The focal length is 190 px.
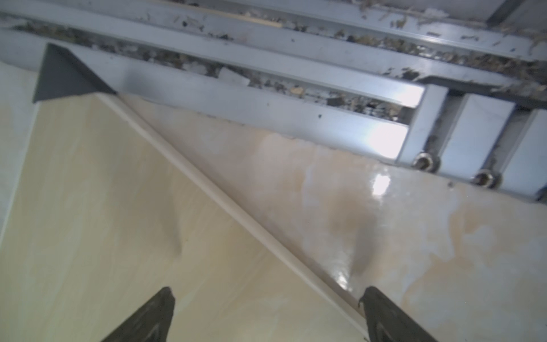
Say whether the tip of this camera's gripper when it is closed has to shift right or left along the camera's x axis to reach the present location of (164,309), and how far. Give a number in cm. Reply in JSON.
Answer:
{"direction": "left", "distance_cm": 4.7}

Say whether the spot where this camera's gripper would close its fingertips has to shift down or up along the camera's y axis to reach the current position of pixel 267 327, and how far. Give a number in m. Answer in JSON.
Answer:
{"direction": "down", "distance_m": 0.030}

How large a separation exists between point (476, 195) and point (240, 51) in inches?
5.14

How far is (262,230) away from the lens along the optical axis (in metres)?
0.104

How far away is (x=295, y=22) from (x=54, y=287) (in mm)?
239

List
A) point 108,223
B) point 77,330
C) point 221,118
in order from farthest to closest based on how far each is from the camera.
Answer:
point 77,330, point 108,223, point 221,118

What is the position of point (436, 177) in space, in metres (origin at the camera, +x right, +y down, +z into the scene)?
(0.077, -0.001, 0.088)

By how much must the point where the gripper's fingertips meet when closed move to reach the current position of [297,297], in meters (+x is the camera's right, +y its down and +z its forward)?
(0.014, 0.008, 0.009)

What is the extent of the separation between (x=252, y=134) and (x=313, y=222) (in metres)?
0.054

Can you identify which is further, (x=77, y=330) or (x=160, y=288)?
(x=77, y=330)

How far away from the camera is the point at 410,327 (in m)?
0.066

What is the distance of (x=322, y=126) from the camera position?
9.8 cm

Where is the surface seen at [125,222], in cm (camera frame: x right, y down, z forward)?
(-9.0, 2.4, 11.9)

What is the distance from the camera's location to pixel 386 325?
0.242 feet

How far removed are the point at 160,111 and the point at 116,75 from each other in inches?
1.26

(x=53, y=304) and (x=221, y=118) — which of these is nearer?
(x=221, y=118)

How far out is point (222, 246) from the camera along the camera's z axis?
0.356 ft

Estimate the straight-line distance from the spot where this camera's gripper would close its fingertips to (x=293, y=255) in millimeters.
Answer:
20

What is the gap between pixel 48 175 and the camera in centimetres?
12.0

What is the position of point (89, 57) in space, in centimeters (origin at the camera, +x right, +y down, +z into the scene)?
(-10.1, -6.4, 10.7)

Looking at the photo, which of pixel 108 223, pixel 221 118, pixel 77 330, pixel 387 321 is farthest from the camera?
pixel 77 330

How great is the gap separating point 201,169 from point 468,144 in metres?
0.131

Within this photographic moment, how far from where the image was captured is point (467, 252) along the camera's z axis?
0.300 feet

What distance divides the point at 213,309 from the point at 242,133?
0.331ft

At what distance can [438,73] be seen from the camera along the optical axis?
9.0 cm

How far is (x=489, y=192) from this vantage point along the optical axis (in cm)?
8.6

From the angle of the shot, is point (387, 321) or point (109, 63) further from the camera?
point (109, 63)
